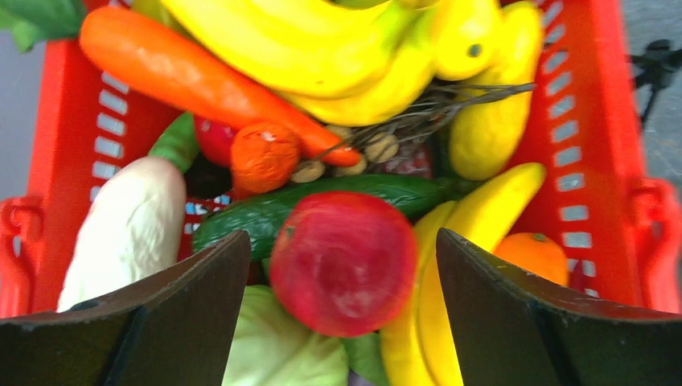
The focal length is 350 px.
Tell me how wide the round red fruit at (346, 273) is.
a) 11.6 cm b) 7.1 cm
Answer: b)
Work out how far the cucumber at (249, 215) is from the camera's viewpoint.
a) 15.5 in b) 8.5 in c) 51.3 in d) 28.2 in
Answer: b)
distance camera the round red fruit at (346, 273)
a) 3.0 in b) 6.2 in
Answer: b)
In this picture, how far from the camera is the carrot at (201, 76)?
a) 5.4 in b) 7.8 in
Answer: b)
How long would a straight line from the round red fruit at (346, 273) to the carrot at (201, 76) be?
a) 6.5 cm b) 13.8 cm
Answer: b)
